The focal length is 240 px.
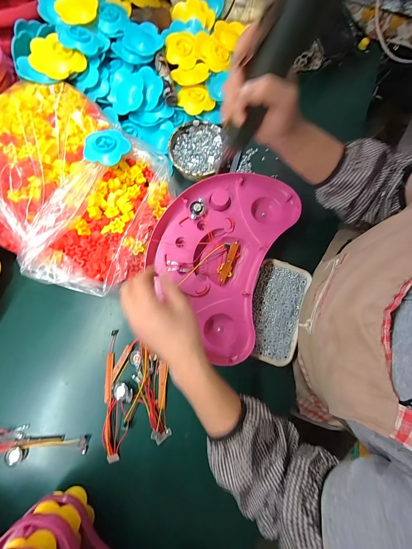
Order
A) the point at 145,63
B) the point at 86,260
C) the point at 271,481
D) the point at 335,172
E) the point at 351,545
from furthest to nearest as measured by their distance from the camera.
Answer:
the point at 145,63 > the point at 86,260 > the point at 335,172 > the point at 271,481 > the point at 351,545

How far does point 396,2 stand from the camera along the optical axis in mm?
542

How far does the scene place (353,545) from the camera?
18.8 cm

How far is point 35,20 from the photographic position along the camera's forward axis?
46.1cm

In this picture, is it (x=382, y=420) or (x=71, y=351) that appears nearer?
(x=382, y=420)

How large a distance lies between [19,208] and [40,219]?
4.6cm

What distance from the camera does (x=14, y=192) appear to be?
39.3 centimetres

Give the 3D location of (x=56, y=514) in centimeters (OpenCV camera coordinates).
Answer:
(-19.9, 32.0, 31.5)

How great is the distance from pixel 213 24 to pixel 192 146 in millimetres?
308

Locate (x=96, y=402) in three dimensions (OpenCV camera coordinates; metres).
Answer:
(-0.191, 0.224, 0.414)

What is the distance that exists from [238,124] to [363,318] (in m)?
0.259

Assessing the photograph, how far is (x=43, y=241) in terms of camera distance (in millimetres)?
379

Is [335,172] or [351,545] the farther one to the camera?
[335,172]

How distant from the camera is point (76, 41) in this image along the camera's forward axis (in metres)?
0.437

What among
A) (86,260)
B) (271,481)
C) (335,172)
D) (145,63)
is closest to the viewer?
(271,481)

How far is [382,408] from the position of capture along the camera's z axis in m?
0.194

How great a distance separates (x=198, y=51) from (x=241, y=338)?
0.600 meters

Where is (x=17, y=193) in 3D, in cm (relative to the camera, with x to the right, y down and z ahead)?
(-31.4, -13.5, 39.4)

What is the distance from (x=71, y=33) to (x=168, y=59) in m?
0.181

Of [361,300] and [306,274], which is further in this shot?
[306,274]

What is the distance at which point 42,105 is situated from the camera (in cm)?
43.8

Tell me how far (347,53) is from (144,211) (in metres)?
0.587

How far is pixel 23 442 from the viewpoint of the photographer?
0.391 meters
